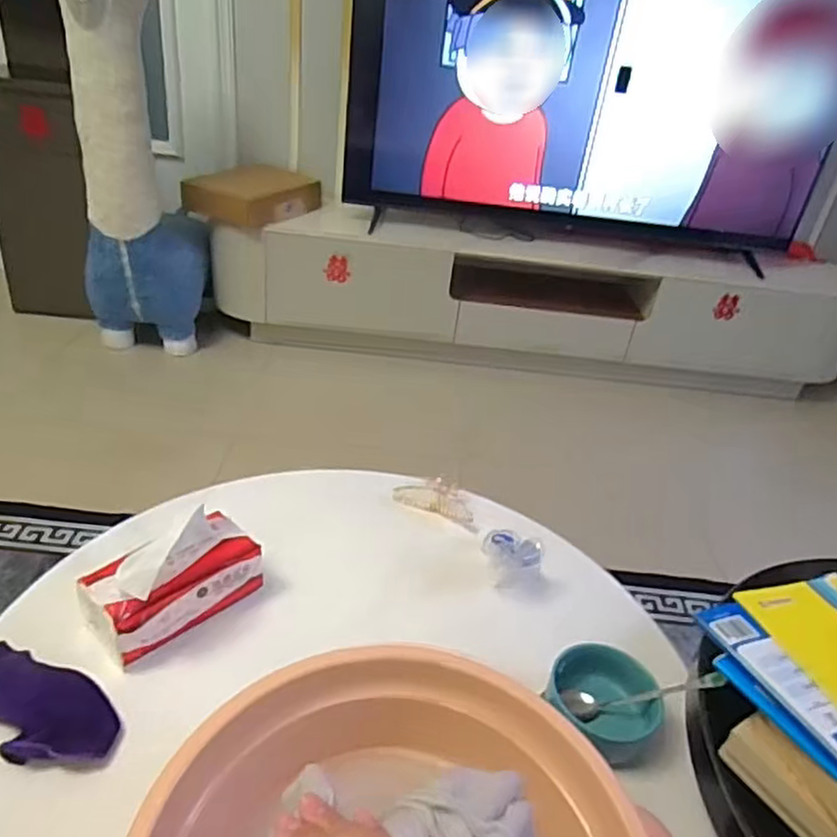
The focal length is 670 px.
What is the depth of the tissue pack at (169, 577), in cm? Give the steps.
Endpoints: (93, 630), (250, 536)
Actual span ≈ 20.2 cm
Apparent span = √((250 − 93)² + (630 − 536)²) = 183 px
Depth = focal length × actual span ÷ apparent span = 670 × 20.2 ÷ 183 = 74.0 cm
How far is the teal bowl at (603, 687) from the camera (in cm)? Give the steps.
Endpoints: (563, 651), (653, 742)
Actual span ≈ 13.5 cm
Apparent span = √((653 − 563)² + (742 − 651)²) = 128 px
Depth = focal length × actual span ÷ apparent span = 670 × 13.5 ÷ 128 = 70.7 cm
